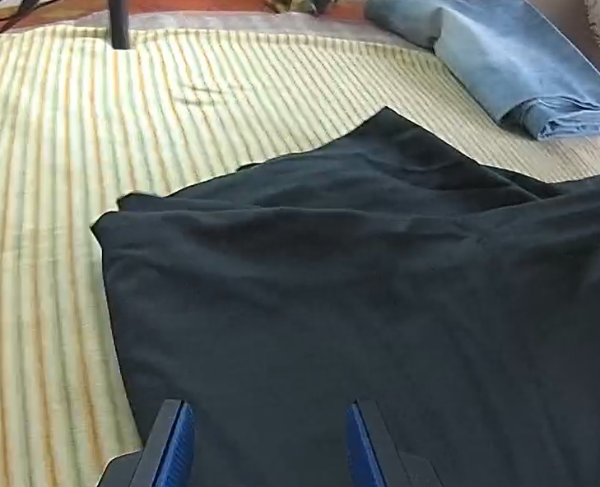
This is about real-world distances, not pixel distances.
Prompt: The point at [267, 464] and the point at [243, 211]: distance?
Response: ~11.8 centimeters.

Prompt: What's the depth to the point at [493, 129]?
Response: ~42.5 centimeters.

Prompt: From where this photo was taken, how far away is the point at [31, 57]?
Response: ~34.2 centimeters.

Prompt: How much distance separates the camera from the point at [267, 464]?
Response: ~15.8 centimeters.

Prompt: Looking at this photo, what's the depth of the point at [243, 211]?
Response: ~23.4 centimeters.

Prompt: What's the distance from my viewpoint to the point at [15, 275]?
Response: ~20.5 centimeters.

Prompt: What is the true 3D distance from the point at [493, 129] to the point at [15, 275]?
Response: ~39.2 centimeters.

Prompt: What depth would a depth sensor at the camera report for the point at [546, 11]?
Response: ~75.5 centimeters.

